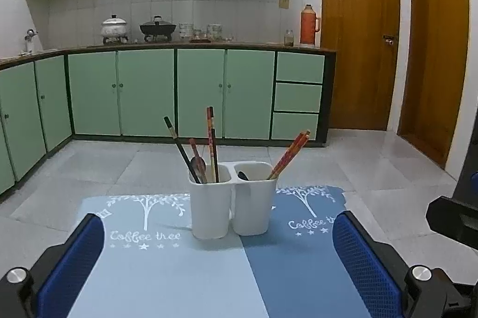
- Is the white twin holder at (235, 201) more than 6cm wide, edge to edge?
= yes
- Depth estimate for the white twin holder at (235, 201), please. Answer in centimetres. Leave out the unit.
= 48
